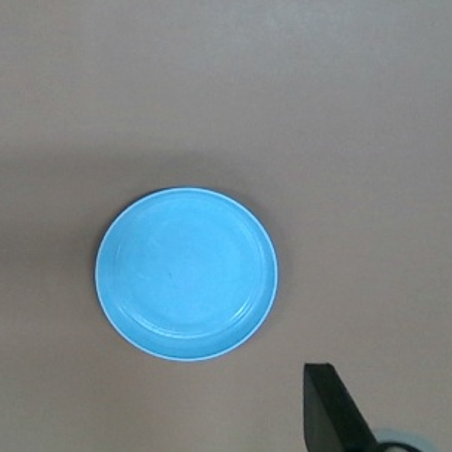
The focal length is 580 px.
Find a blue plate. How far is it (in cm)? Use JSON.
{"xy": [187, 261], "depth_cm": 64.1}
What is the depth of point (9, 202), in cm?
63.8
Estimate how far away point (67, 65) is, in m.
0.61
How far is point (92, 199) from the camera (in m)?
0.64
